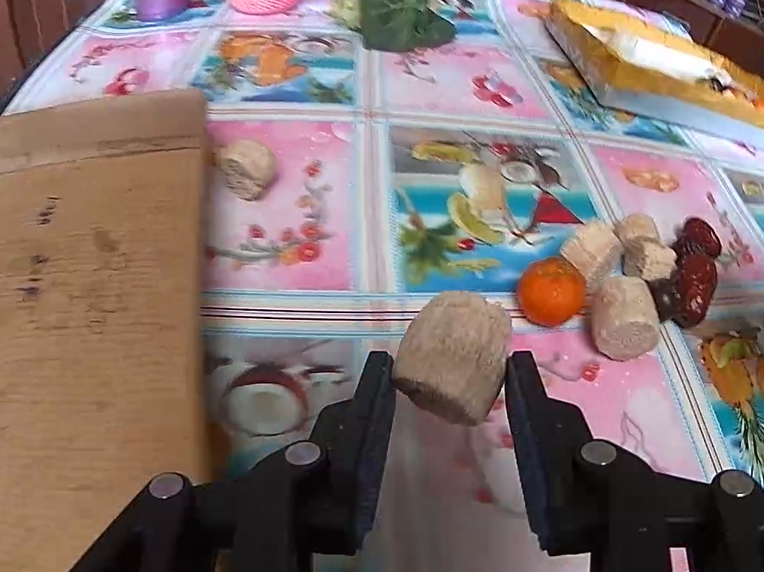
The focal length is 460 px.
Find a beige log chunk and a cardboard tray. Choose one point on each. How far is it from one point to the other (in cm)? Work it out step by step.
Beige log chunk: pixel (451, 359), depth ≈ 11.3 cm
Cardboard tray: pixel (622, 85), depth ≈ 35.5 cm
Difference across the image ≈ 21.7 cm
Depth difference = 35.5 - 11.3 = 24.2 cm
Distance = √(difference across the image² + depth difference²) = √(21.7² + 24.2²) = 32.5 cm
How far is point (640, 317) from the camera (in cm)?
18.2
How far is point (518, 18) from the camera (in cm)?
48.3
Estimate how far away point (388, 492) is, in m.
0.15
